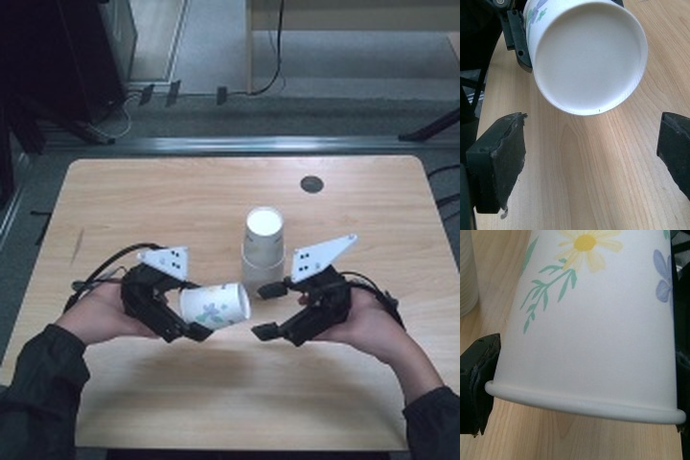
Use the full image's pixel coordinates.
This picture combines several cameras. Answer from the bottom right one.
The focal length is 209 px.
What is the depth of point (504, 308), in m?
0.232
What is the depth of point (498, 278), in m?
0.247
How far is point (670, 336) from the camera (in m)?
0.071
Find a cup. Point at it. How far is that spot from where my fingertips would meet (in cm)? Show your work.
Where the fingertips would meet: pixel (569, 348), depth ≈ 11.2 cm
Cup: pixel (597, 326), depth ≈ 6.3 cm
Ahead = object depth − fingertip depth = 6.3 − 11.2 = -4.9 cm
Right of the fingertips ≈ 0.4 cm
Down from the fingertips ≈ -0.8 cm
Straight-line distance = √(ahead² + right² + down²) = √((-4.9)² + 0.4² + (-0.8)²) = 5.0 cm
